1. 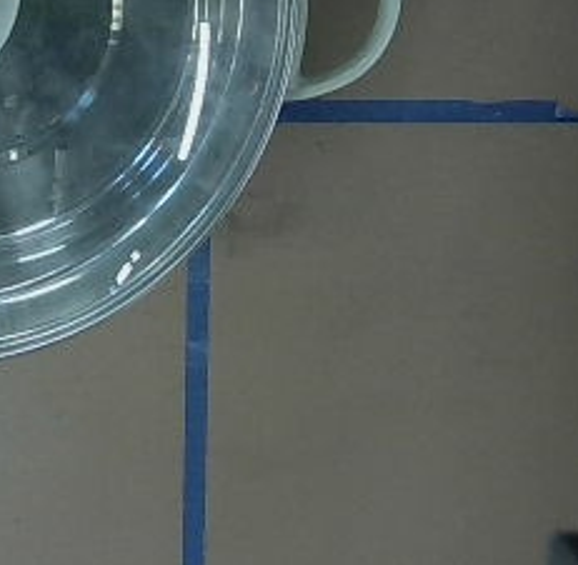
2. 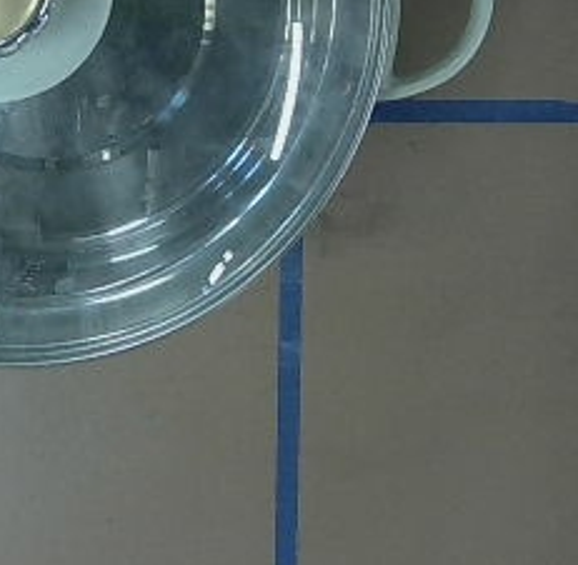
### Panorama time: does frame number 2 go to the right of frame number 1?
No

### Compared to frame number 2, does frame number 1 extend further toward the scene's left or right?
Right

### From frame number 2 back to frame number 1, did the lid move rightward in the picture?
No

